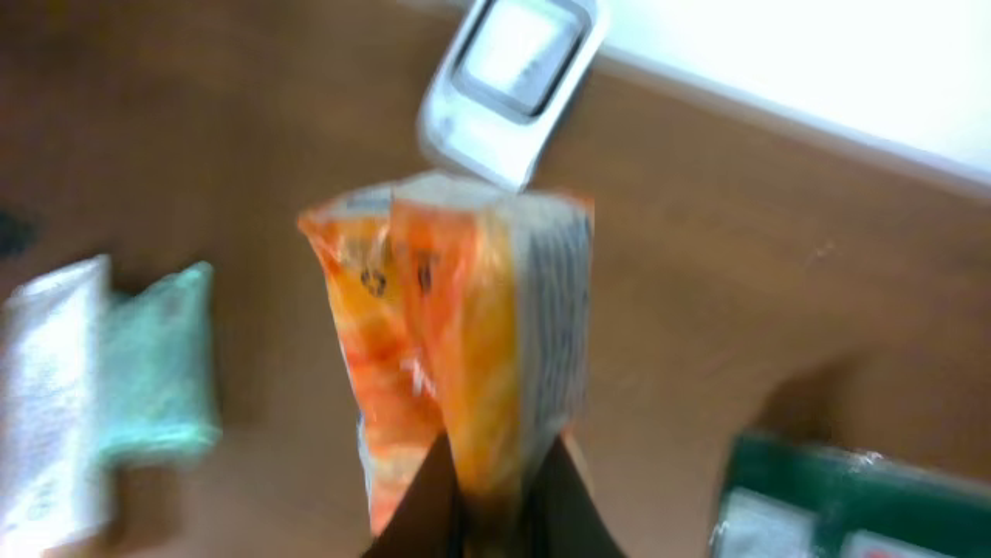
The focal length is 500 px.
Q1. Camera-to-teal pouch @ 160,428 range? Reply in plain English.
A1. Measured from the camera, the teal pouch @ 160,428 is 323mm away.

